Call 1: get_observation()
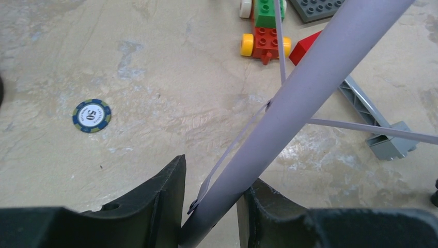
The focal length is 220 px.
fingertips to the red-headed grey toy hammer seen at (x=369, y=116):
23 centimetres
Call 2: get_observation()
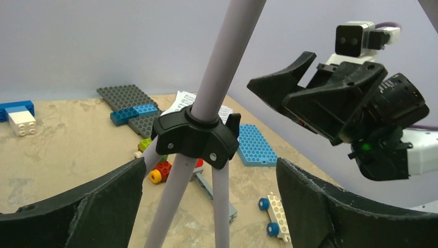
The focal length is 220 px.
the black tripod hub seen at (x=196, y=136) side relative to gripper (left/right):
left
